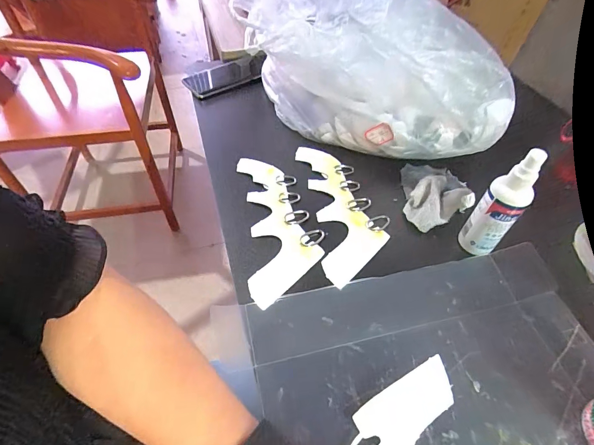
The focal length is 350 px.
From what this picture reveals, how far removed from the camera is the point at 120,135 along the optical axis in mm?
1005

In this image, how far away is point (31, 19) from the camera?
4.628 feet

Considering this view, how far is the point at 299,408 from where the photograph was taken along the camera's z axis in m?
0.29

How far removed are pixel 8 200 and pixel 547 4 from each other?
779 millimetres

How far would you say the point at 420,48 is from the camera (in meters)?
0.46

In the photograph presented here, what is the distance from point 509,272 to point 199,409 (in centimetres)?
33.4

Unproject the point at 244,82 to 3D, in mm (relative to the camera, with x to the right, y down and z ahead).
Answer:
(-95, -253, 626)

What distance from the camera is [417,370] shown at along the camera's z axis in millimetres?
291

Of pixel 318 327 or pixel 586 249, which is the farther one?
pixel 586 249

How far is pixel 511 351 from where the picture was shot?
0.32 metres

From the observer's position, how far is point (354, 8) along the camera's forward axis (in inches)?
19.47

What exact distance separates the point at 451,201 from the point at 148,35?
240.2cm

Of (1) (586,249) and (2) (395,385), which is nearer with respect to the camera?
(2) (395,385)

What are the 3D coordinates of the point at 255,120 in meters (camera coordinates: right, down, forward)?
(-0.067, -0.164, 0.557)

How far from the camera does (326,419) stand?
283mm

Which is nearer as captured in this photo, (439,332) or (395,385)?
(395,385)

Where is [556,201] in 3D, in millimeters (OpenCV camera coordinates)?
(366, -29, 489)

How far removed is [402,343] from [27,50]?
3.325 feet

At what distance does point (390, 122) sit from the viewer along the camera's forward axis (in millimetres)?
434

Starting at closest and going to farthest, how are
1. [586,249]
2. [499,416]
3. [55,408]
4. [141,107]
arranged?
[55,408], [499,416], [586,249], [141,107]

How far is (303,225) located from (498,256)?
8.55 inches

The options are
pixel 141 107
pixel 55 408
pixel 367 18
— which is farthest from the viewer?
pixel 141 107

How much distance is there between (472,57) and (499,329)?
331mm
